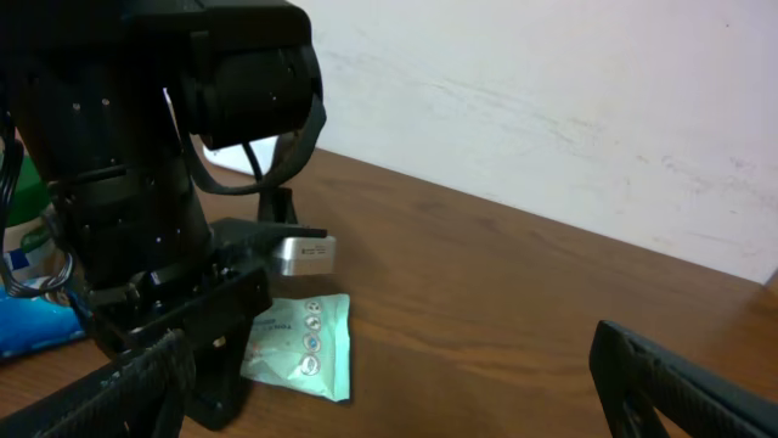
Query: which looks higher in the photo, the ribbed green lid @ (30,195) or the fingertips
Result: The ribbed green lid @ (30,195).
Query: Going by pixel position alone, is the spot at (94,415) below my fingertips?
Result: Yes.
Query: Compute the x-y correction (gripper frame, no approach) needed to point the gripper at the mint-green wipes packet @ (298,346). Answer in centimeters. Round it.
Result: left 6; down 11
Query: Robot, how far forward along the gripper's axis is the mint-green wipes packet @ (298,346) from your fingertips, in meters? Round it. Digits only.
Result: 0.13
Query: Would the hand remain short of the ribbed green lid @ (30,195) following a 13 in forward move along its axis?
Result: No.
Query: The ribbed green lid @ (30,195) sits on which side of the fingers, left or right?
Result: left
